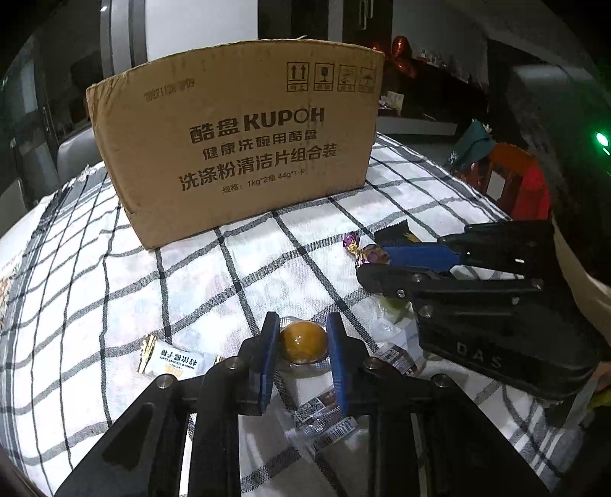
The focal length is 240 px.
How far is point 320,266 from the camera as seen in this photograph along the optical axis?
17.1 centimetres

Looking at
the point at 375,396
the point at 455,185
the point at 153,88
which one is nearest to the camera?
the point at 375,396

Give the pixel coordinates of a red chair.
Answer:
(512, 179)

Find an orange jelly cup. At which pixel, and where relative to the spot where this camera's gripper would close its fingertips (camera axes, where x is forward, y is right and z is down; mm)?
(303, 341), offset (-19, 1, 6)

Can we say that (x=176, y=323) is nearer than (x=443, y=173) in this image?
Yes

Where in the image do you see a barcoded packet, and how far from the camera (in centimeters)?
(325, 416), 9.1 centimeters

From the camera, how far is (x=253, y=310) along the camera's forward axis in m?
0.145

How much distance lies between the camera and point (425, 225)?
0.676ft

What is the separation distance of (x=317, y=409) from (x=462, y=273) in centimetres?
15.8

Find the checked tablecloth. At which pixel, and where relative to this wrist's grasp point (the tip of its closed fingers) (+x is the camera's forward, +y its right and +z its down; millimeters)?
[228, 278], offset (31, -53, -22)

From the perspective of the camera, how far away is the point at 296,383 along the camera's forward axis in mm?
114

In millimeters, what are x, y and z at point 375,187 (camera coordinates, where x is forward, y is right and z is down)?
(249, 83, -82)

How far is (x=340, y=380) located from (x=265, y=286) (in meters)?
0.097

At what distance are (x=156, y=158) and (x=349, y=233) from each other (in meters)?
0.154

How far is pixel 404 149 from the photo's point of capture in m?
0.339

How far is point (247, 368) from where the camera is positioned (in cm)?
7.6

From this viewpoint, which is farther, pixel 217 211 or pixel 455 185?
pixel 455 185

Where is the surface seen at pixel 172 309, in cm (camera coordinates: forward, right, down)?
(14.2, -9.0, 3.4)

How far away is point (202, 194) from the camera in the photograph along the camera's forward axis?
16.6 centimetres

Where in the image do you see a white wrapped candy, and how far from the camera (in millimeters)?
[173, 361], 109 millimeters

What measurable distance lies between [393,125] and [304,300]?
257.4 centimetres

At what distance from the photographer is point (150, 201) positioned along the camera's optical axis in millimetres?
146
